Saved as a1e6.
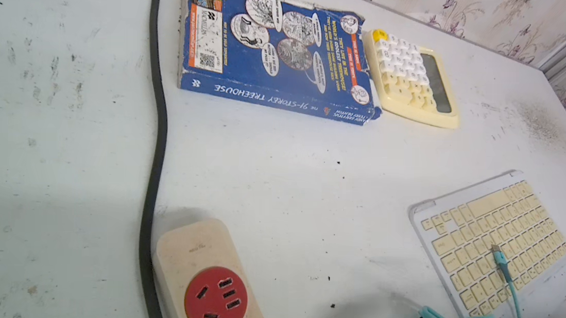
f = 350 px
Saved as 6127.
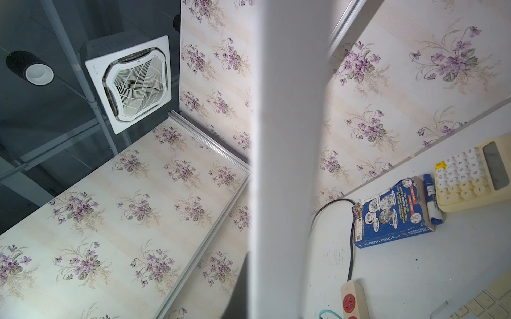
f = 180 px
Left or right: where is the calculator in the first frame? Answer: right
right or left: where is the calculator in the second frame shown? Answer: right
